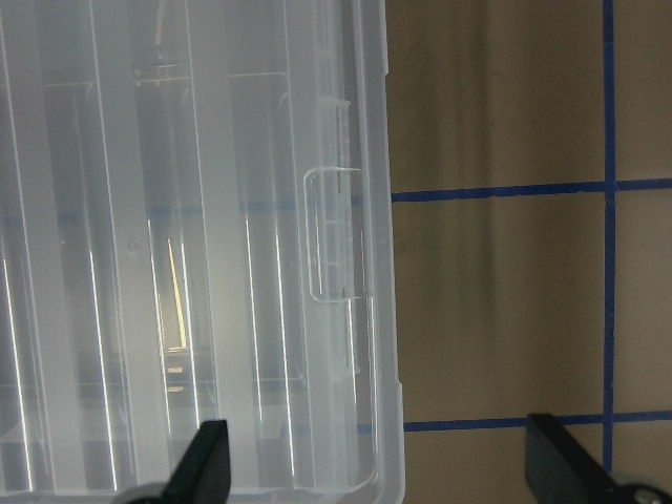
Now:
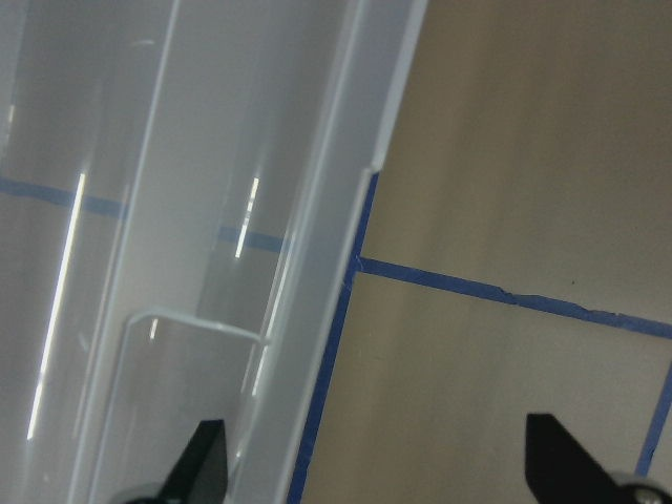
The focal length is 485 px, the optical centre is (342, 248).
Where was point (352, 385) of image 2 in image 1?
[629, 269]
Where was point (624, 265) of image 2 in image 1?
out of view
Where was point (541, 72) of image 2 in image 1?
out of view
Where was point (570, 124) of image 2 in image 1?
out of view
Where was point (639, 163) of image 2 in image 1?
out of view
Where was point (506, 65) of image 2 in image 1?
out of view
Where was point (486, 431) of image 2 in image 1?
out of view
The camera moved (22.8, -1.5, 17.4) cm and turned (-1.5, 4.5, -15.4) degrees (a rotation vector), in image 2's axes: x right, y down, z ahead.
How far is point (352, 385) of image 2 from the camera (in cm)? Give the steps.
In image 1: (629, 269)
Lens distortion: small
Without the rotation = (629, 269) rotated by (1.5, -4.5, 15.4) degrees = (566, 323)
Shift in x = 566 - 352 = 214 px
Pixels from centre = 566 - 342 = 224 px
Depth = (focal length * move right - pixels from centre * move ahead) / shift = (485 * 22.8 - 224 * 17.4) / 214 = (11058 - 3897.6) / 214 = 7160.4 / 214 = 33.5 cm
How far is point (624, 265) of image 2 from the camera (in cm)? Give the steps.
In image 1: out of view, so can't triangulate
Depth ≈ 32.5 cm
